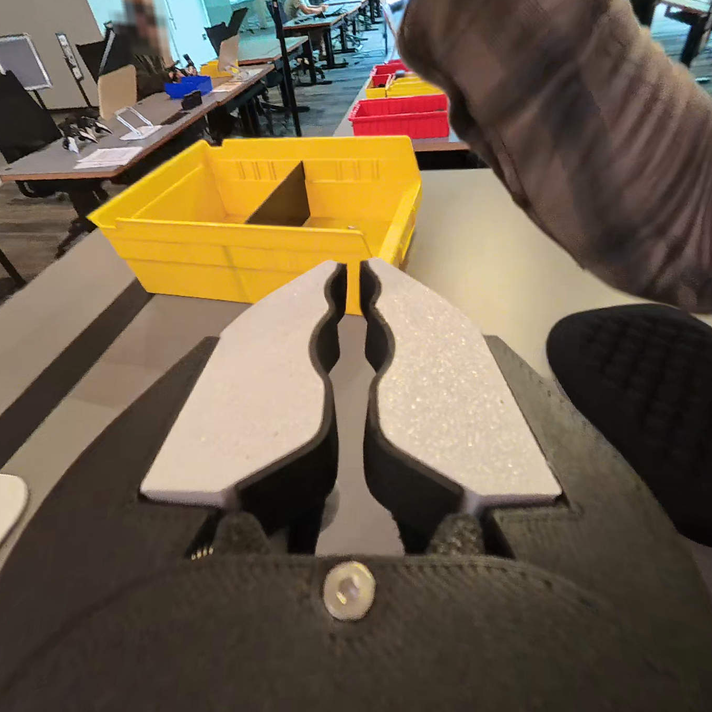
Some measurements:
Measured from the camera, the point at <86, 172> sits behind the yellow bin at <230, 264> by 154.8cm.
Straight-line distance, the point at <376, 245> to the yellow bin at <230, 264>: 18.6cm.
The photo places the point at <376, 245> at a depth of 49.7cm.
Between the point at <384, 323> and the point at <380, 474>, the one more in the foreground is the point at <380, 474>.
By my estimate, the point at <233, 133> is 385.5cm from the camera.
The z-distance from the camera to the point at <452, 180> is 58.4cm.
